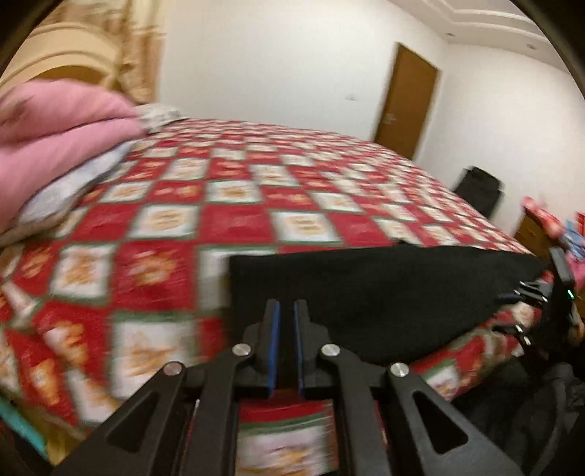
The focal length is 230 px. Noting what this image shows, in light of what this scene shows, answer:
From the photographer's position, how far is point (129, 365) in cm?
12.9

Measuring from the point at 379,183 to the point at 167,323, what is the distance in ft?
2.24

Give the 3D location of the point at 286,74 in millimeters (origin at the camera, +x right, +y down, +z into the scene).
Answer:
(4, -1779, 1771)

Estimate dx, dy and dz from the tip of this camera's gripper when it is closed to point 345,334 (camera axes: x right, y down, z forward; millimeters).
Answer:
(51, 38, 47)

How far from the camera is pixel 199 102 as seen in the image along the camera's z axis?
67.73 inches

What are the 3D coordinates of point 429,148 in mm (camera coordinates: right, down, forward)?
(2068, -1466, 2506)

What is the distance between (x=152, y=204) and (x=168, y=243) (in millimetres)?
102

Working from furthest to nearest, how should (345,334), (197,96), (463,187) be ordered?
1. (463,187)
2. (197,96)
3. (345,334)

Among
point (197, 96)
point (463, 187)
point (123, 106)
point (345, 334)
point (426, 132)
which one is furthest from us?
point (426, 132)

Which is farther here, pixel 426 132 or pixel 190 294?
pixel 426 132

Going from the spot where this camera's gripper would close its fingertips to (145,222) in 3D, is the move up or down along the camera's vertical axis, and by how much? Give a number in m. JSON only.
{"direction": "up", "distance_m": 0.069}

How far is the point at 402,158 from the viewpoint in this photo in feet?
3.96

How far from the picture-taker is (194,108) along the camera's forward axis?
1.74 m

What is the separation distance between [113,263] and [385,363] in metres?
0.28

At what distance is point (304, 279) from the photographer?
8.22 inches

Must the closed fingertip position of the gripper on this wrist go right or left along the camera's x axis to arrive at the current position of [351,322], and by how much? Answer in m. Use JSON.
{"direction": "right", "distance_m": 0.059}

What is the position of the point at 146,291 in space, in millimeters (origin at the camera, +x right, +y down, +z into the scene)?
(-131, 39, 178)

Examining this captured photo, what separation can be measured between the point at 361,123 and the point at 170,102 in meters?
2.16

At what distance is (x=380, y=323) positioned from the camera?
7.72 inches

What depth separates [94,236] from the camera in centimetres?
20.5

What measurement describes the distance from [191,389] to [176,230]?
8.89 inches

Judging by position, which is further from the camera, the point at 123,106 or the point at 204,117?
the point at 204,117

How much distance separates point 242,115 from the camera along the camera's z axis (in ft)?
6.37

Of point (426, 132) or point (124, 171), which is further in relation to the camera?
point (426, 132)

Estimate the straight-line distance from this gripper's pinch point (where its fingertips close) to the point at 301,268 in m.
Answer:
0.09

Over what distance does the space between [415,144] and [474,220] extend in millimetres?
2684

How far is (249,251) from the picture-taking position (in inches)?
9.86
